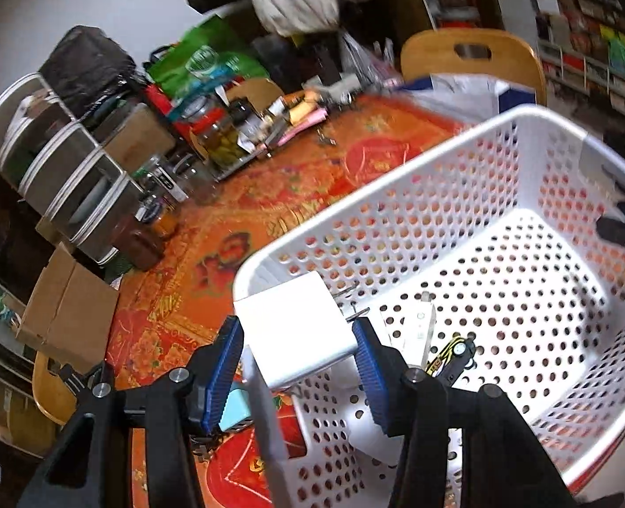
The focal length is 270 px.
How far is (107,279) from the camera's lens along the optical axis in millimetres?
613

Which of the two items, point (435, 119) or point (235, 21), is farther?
point (235, 21)

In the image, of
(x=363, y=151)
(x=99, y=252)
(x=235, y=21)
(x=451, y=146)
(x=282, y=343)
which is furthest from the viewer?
(x=235, y=21)

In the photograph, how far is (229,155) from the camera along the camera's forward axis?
1.953ft

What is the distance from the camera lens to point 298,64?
981mm

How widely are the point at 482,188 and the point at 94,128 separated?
1154mm

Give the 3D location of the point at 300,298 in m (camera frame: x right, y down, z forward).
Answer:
(-0.005, 0.019, 0.117)

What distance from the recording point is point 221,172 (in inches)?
24.29

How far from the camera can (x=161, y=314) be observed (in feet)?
1.431

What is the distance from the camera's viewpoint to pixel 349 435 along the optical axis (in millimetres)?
180

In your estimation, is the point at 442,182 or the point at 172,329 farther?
the point at 172,329

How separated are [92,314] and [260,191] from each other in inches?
18.51

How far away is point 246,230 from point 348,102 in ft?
1.295

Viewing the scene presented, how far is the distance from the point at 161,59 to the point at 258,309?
1.214 m

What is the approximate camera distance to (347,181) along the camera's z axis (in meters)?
0.420

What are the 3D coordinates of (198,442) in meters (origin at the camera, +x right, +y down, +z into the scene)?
(-0.123, 0.211, 0.229)

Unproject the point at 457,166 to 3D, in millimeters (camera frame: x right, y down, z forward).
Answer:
(122, -72, 196)

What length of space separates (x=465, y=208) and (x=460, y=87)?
55.0 cm

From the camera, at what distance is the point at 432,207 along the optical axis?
0.219 metres

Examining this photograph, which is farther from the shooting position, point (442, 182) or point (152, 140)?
point (152, 140)

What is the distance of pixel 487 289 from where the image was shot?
21.9 cm

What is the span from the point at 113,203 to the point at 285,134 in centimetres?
45.4

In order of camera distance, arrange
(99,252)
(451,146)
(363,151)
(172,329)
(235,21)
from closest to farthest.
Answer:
(451,146)
(172,329)
(363,151)
(99,252)
(235,21)
